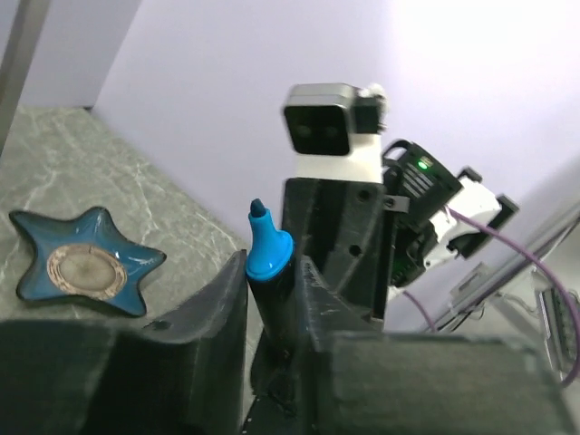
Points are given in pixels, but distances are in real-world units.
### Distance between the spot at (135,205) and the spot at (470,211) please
59.2 centimeters.

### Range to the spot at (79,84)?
82.0 centimeters.

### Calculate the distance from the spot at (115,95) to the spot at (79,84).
8.6 centimeters.

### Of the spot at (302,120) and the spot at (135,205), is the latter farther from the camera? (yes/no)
Yes.

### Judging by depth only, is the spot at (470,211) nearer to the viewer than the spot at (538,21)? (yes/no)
Yes.

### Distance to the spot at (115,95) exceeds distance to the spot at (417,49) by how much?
18.5 centimeters.

